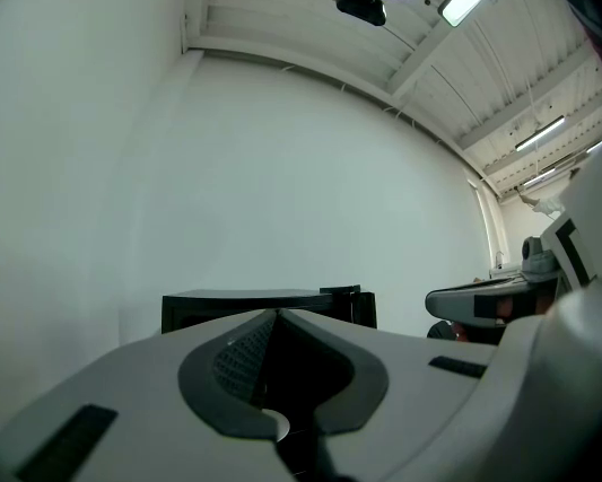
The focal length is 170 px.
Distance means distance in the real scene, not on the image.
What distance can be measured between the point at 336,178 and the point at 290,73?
3.760 ft

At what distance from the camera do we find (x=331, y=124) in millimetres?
1106

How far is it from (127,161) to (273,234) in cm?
78.0

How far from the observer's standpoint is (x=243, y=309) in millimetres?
290

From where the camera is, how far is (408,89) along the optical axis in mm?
1371

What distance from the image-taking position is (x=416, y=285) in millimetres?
1074

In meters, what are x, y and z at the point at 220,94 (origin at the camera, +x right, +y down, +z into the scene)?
(-0.492, -0.954, 0.797)

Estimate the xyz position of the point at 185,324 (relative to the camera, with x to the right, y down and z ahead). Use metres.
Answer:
(-0.198, 0.153, 0.246)

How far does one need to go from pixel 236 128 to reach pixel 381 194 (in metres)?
1.016

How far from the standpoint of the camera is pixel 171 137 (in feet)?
2.043

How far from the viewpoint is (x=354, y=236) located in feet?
3.086

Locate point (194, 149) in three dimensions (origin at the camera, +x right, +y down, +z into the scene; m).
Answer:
(-0.517, -0.453, 0.672)

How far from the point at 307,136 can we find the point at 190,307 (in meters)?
1.104

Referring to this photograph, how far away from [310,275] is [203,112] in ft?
3.553

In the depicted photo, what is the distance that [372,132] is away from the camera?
1.297m

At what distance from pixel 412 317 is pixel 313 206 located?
38.23 inches

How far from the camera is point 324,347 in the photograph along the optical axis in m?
0.073

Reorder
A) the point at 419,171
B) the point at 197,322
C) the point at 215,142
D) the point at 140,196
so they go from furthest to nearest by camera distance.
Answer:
the point at 419,171 > the point at 215,142 > the point at 140,196 > the point at 197,322

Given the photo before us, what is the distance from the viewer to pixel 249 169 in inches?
30.45

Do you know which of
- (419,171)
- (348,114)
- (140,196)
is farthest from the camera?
(419,171)

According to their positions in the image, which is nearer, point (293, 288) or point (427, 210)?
point (293, 288)

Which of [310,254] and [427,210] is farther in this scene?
[427,210]
